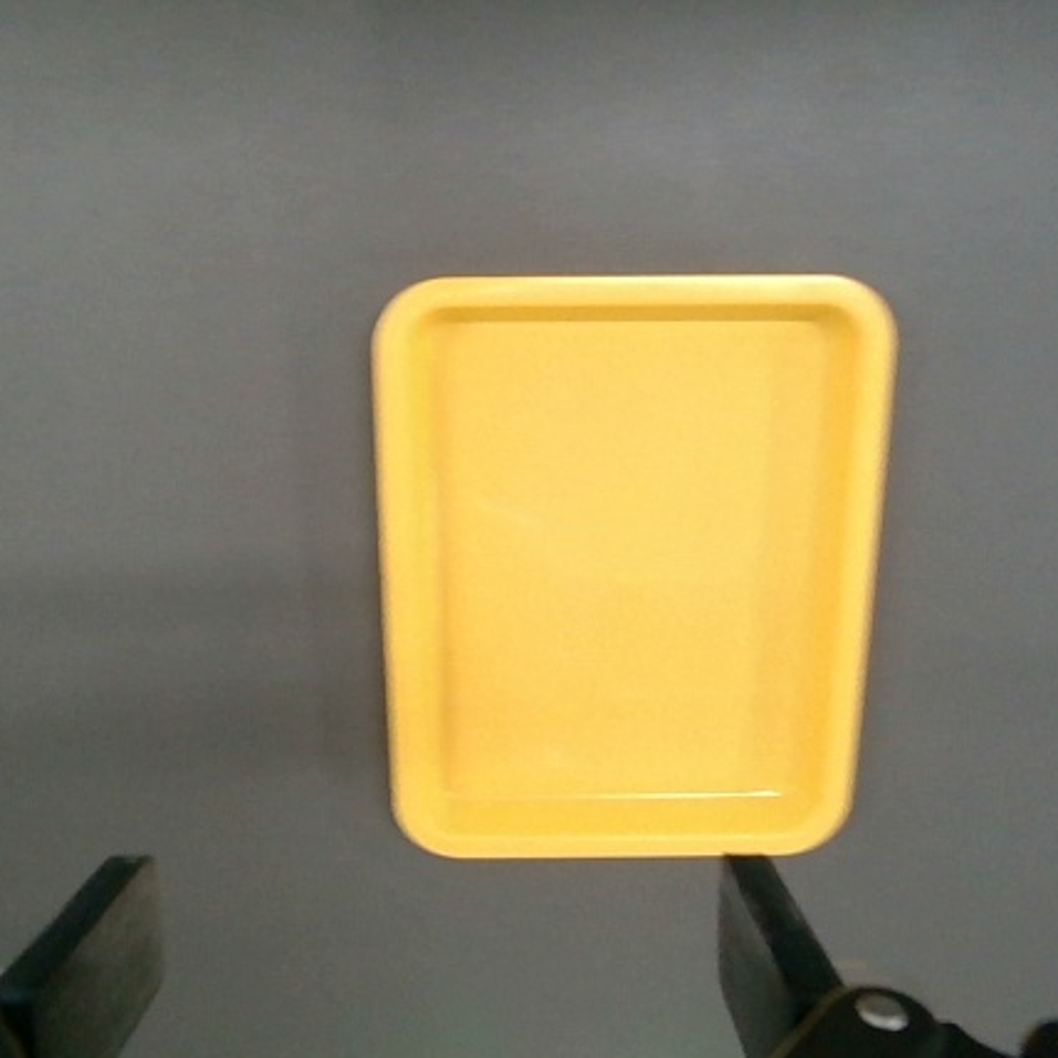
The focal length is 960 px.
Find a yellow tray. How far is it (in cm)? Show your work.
Position in the image: (634, 463)
Opposite edges: (634, 278), (634, 854)
Size in pixels = 854 - 278 = 576 px
Real size ~ 33.2 cm
Depth = focal length * real size / size in pixels = 960 * 33.2 / 576 = 55.3 cm
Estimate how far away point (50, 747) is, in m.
0.587
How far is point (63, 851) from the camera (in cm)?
60.6
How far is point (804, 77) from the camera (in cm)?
47.9
